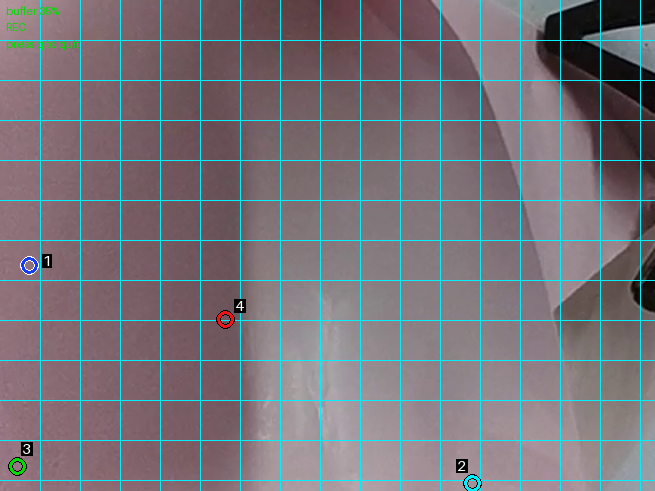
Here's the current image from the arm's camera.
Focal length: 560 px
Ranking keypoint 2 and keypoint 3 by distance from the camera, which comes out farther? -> Keypoint 2
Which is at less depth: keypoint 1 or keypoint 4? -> Keypoint 1
